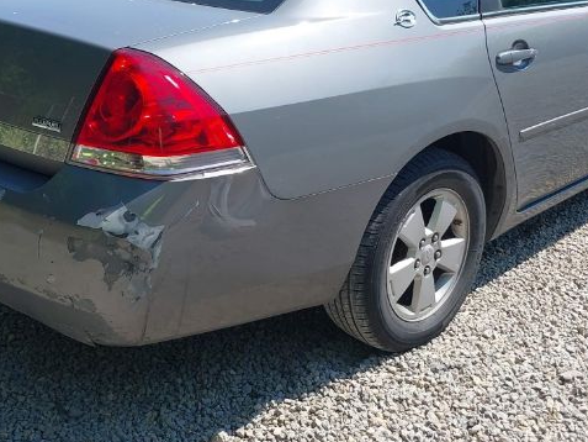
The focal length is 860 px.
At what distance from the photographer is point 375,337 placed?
9.79ft

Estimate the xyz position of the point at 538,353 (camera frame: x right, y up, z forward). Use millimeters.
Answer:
(891, -482, 3169)

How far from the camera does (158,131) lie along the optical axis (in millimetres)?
2247

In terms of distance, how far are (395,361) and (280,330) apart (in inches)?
18.3

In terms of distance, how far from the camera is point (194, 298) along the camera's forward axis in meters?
2.42

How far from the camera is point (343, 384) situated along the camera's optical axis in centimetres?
298

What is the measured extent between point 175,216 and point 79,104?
0.41m

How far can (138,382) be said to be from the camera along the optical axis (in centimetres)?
299

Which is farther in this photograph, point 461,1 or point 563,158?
point 563,158

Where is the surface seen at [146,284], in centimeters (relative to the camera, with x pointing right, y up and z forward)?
(-40, -17, 231)

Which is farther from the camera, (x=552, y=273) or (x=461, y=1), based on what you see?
(x=552, y=273)

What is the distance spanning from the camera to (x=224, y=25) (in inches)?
97.3

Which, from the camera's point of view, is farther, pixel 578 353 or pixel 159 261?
pixel 578 353

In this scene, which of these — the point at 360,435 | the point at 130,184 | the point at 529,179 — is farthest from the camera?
the point at 529,179

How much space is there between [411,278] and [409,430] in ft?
1.75

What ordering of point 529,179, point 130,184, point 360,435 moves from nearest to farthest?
point 130,184 → point 360,435 → point 529,179

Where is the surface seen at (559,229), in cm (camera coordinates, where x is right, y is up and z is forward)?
(130, -4, 423)

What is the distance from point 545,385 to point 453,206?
69 centimetres

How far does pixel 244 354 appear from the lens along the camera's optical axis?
124 inches

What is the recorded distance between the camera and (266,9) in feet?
8.48

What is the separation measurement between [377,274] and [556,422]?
0.74m

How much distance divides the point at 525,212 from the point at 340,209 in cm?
120

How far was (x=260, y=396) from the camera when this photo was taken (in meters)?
2.92
